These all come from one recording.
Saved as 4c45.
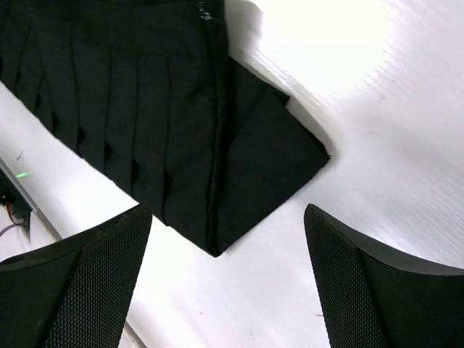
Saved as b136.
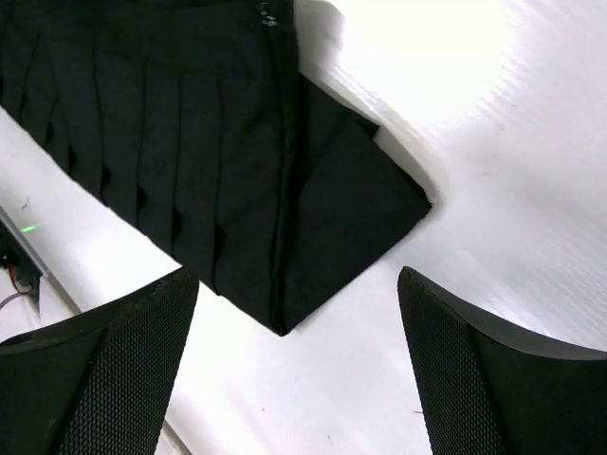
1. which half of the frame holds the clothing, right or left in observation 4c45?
Left
